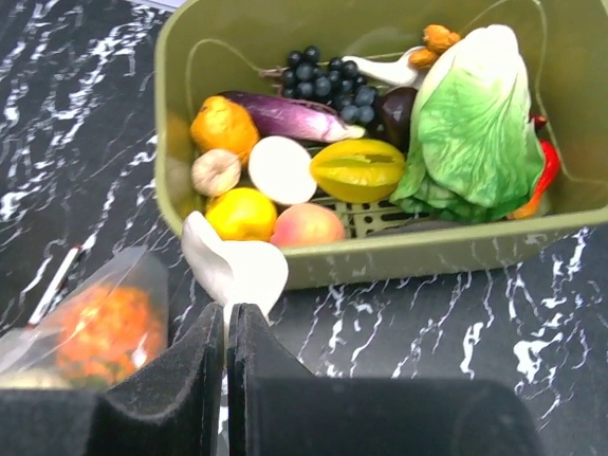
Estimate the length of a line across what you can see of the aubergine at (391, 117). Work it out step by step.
Actual size ≈ 5.3 cm
Endpoints: (388, 142), (396, 88)
Size in the image = √((396 − 388)² + (142 − 88)²) = 55 px
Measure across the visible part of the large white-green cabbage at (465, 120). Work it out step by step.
Actual size ≈ 11.4 cm
Endpoints: (414, 108), (537, 139)
Size in the image = √((537 − 414)² + (139 − 108)²) = 127 px
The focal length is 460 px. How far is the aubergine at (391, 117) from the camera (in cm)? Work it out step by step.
Distance = focal length × actual size ÷ size in the image = 460 × 5.3 ÷ 55 = 44.3 cm
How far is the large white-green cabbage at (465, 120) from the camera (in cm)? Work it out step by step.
Distance = focal length × actual size ÷ size in the image = 460 × 11.4 ÷ 127 = 41.3 cm
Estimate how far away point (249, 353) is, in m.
0.097
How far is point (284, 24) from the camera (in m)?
0.462
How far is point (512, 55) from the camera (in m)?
0.392
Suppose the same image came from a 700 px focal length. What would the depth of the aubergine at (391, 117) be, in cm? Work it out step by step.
Distance = focal length × actual size ÷ size in the image = 700 × 5.3 ÷ 55 = 67.5 cm
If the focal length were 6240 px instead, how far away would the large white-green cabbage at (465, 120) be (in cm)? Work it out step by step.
Distance = focal length × actual size ÷ size in the image = 6240 × 11.4 ÷ 127 = 560.1 cm
